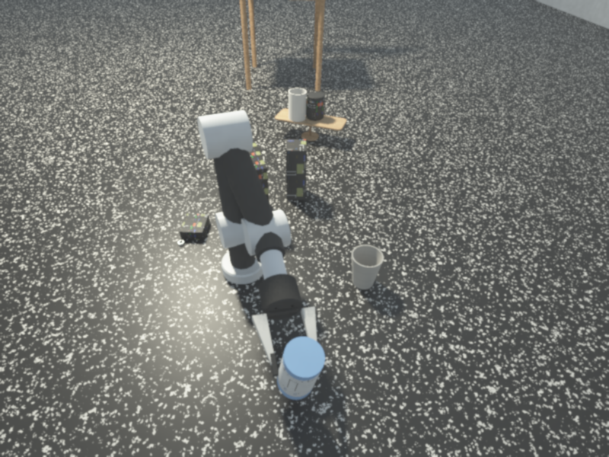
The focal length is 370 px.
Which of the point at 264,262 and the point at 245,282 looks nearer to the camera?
the point at 264,262

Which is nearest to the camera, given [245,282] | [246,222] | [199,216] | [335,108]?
[246,222]

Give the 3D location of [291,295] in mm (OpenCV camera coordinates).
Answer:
(-25, 134, 747)

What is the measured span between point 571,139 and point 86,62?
2.720 meters

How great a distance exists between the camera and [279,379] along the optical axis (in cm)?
67.1

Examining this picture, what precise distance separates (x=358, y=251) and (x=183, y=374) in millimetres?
509

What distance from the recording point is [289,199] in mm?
1283

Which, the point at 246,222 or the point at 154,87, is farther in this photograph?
the point at 154,87

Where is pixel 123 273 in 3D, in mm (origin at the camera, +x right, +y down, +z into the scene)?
(-492, 121, 1014)

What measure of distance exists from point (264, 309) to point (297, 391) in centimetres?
17.0

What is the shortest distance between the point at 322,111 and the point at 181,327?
1.046m

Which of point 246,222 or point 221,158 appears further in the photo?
point 246,222

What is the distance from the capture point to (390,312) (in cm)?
93.5

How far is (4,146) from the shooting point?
1515mm

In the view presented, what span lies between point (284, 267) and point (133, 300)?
0.422 meters

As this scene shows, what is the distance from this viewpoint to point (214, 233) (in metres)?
1.145

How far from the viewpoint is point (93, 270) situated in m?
1.020

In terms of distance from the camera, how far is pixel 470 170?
146.2 cm

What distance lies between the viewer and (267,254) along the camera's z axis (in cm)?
82.5

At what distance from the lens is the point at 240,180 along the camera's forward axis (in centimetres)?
80.9

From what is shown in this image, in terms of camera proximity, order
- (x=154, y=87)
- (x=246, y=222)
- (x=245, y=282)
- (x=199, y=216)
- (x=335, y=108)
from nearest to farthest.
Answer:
(x=246, y=222)
(x=245, y=282)
(x=199, y=216)
(x=335, y=108)
(x=154, y=87)

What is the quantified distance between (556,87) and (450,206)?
1.542 metres

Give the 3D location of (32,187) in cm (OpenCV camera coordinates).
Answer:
(-95.3, -14.3, 130.4)
